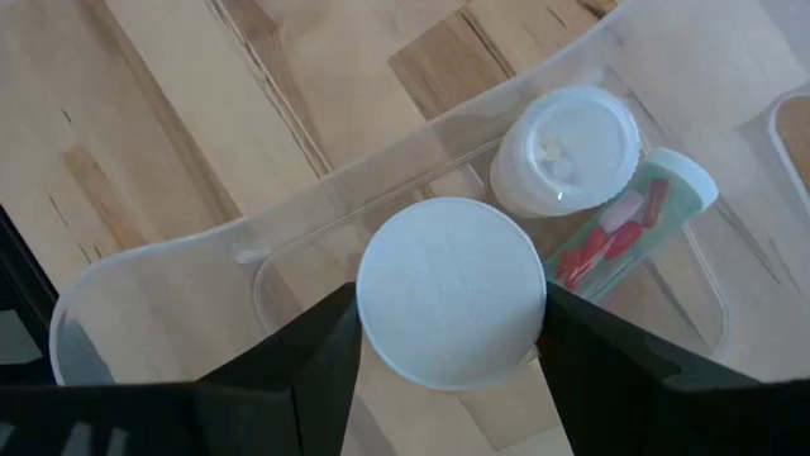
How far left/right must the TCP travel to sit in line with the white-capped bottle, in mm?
Left: 2 mm.
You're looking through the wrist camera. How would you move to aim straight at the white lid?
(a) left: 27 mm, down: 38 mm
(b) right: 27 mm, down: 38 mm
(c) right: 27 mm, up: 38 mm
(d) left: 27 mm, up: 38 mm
c
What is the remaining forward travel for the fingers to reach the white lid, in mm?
5 mm.
